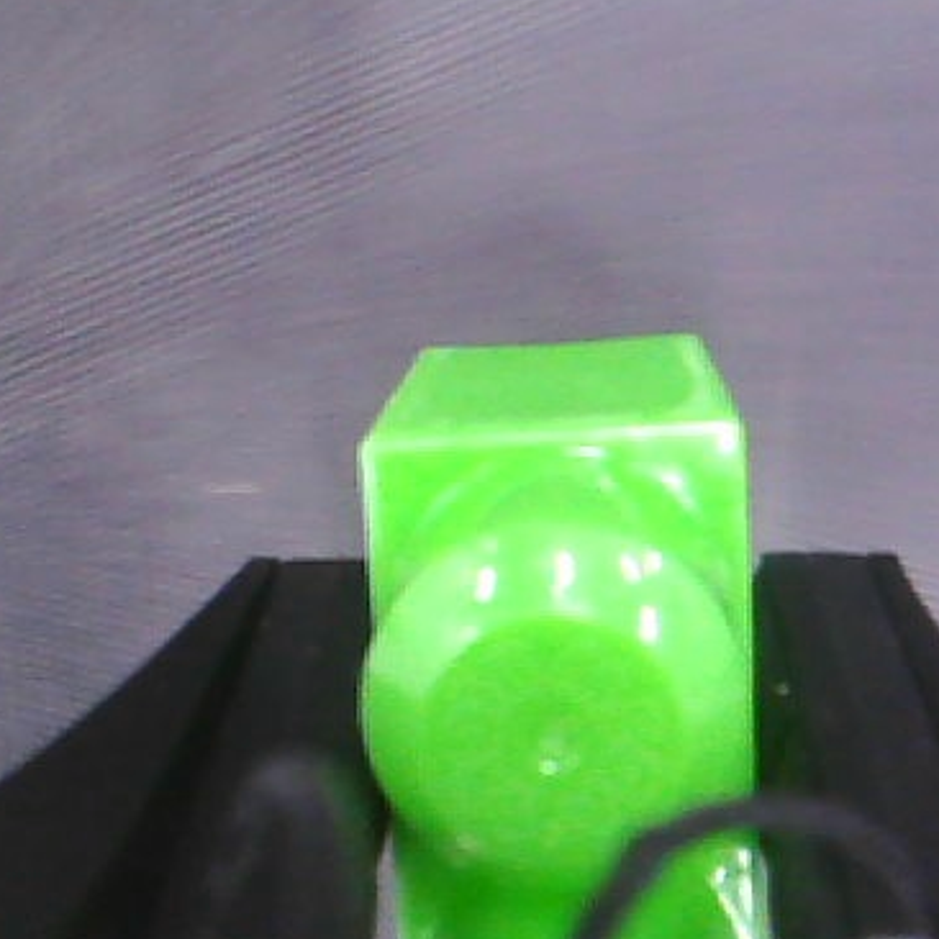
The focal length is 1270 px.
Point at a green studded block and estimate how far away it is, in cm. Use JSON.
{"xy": [558, 468], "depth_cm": 9.7}
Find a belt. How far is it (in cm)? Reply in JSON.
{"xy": [532, 32], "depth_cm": 17.0}
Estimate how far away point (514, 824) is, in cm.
9.0
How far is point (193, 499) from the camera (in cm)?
17.3
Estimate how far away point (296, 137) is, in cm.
17.1
